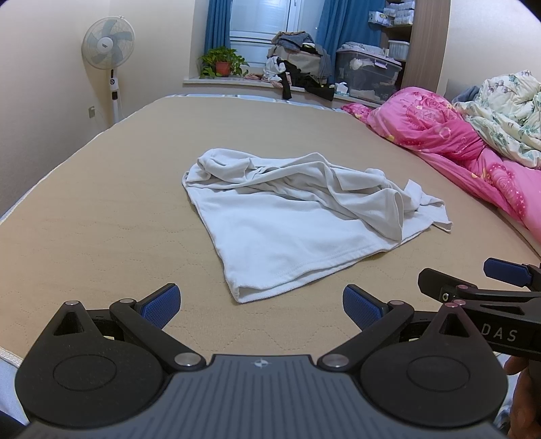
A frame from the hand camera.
how far apart the wide bed at pixel <101, 203> and the white garment at pixel <284, 233>
Use cm. Format: JSON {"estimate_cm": 41.3}
Where along the depth axis is point <64, 100>, counting from the camera (cm)? Format: JSON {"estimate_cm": 120.4}
Need the farther of the white garment at pixel <284, 233> and the bunched pink quilt at pixel <450, 142> from the camera. Format: JSON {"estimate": "bunched pink quilt"}
If you measured straight from point <98, 274> to the bunched pink quilt at pixel <450, 142> with a ruler, what would you get (cm)? Format: JSON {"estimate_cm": 137.2}
